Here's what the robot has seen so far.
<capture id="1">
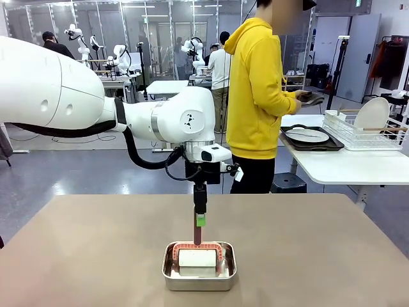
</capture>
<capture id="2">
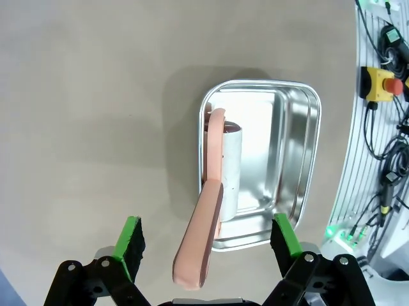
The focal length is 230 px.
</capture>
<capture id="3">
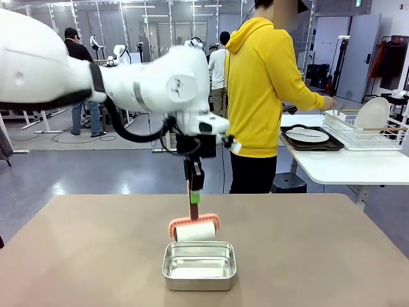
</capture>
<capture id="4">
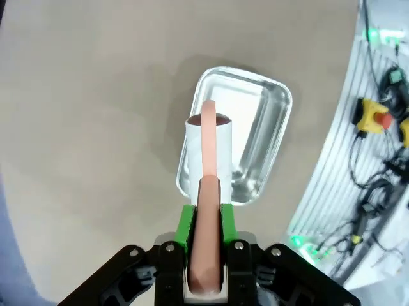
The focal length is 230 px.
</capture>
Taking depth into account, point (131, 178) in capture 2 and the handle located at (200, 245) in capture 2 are 152mm apart.
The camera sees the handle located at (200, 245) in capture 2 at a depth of 127mm.
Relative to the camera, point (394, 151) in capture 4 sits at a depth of 583mm.
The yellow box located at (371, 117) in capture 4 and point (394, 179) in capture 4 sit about 337mm from each other.
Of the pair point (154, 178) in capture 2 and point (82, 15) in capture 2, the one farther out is point (154, 178) in capture 2.
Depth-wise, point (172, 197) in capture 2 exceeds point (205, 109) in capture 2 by 77mm.
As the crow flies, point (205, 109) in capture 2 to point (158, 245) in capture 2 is 199mm.
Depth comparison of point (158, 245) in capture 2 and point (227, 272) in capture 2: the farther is point (227, 272) in capture 2.
